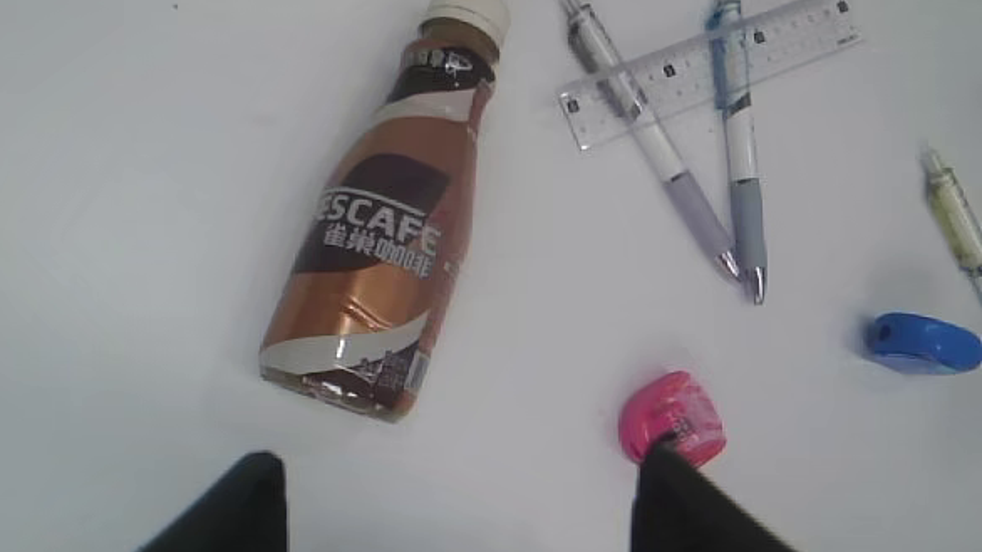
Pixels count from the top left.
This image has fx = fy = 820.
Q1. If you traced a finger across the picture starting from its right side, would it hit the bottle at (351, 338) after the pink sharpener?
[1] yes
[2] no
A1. [1]

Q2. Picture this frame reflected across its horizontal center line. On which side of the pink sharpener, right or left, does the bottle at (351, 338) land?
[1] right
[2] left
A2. [2]

